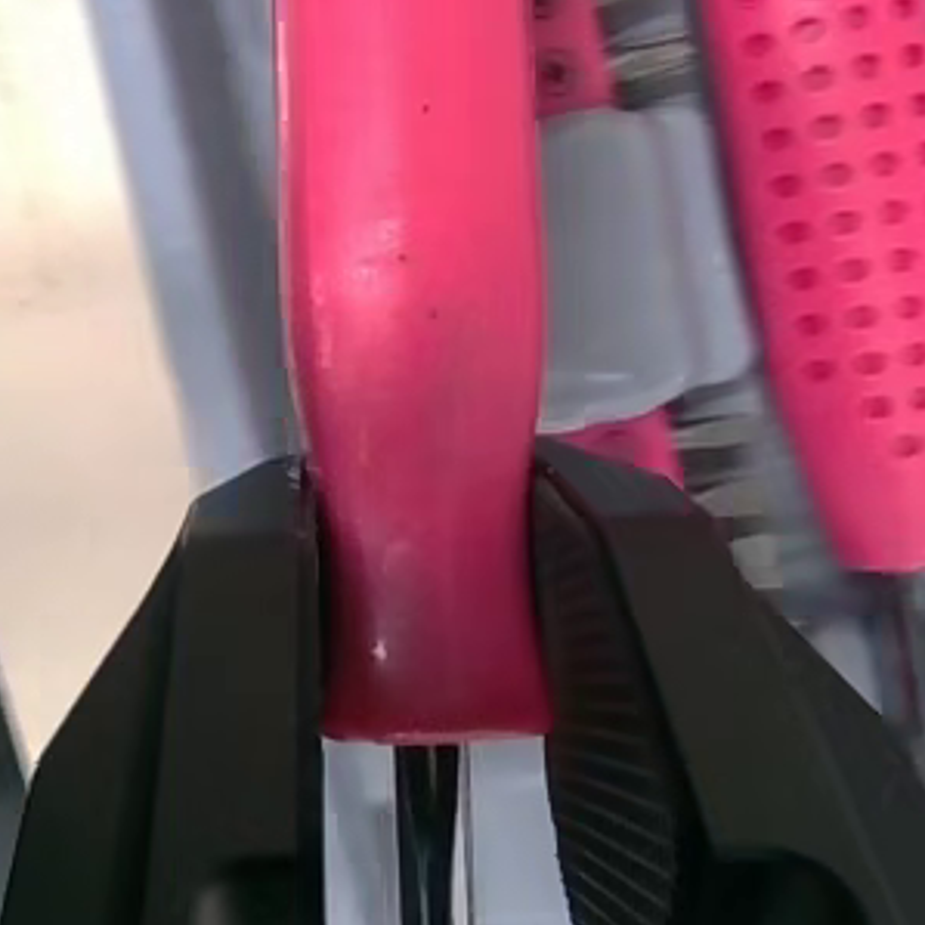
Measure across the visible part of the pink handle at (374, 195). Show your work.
Actual size: about 1.9 cm
Edge pixels: (284, 198), (537, 191)
Apparent size = sqrt((537 - 284)^2 + (198 - 191)^2) = 253 px
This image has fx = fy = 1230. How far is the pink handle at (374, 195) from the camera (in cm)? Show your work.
Distance from the camera = focal length * actual size / apparent size = 1230 * 1.9 / 253 = 9.2 cm
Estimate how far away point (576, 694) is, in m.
0.078
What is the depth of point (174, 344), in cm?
13.5
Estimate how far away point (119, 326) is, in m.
0.157
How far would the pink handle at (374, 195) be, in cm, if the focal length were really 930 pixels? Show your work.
Distance from the camera = focal length * actual size / apparent size = 930 * 1.9 / 253 = 7.0 cm
